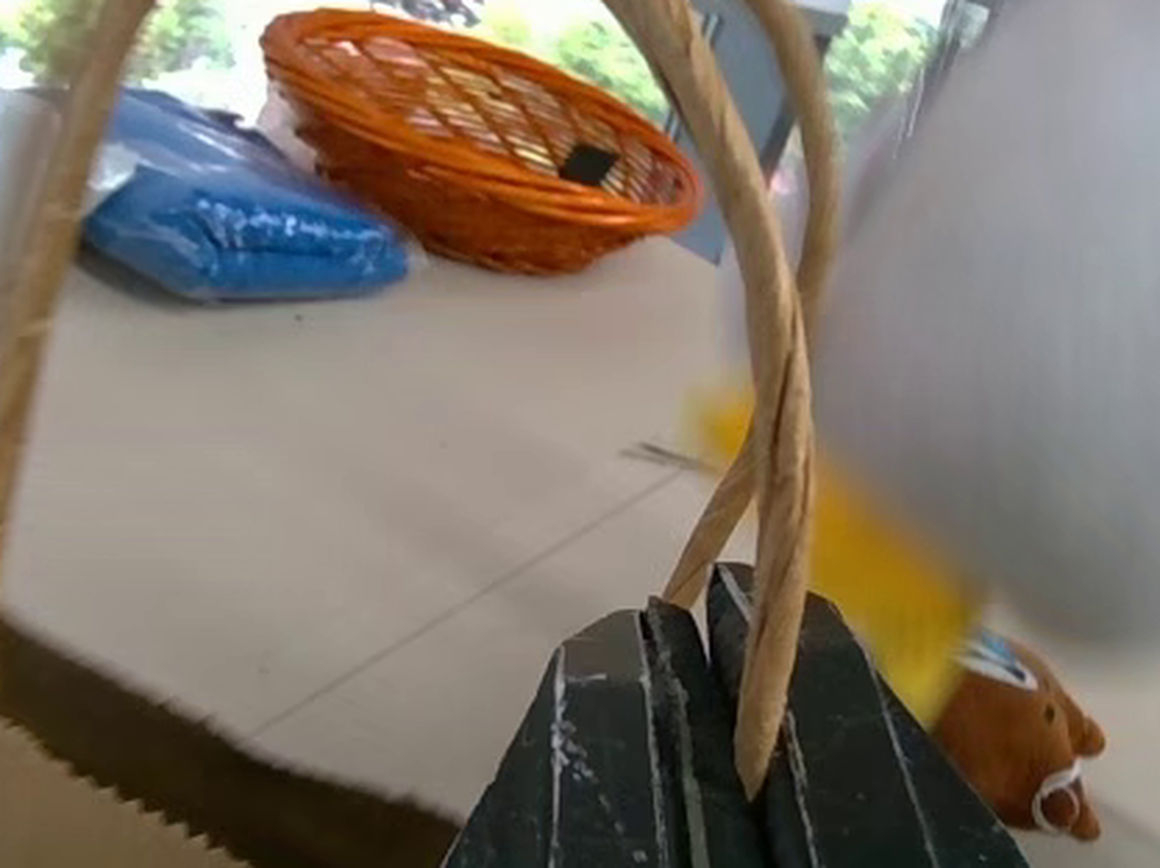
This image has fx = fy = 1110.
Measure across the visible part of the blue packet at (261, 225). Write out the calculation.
Physical size ≈ 13.6 cm
Opposite edges: (126, 180), (405, 273)
Size in pixels = √((405 − 126)² + (273 − 180)²) = 294 px
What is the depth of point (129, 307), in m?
0.47
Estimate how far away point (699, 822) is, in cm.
6.5
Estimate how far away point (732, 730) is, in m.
0.07
